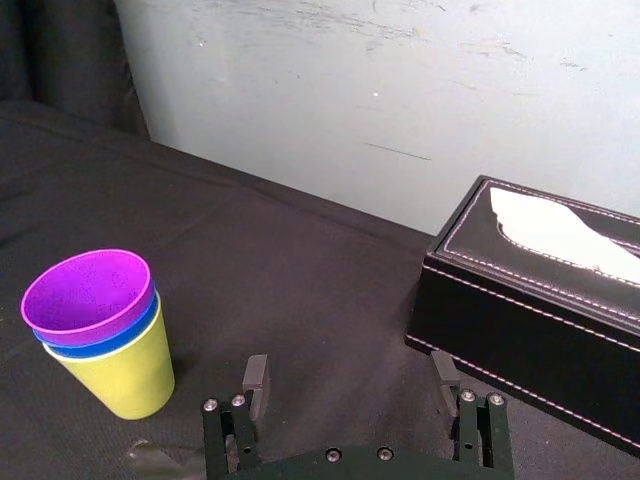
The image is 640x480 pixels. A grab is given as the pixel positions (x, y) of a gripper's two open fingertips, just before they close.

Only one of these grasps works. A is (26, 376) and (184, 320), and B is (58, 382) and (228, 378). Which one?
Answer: A

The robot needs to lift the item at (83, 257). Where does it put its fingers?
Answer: [[22, 361], [174, 289]]

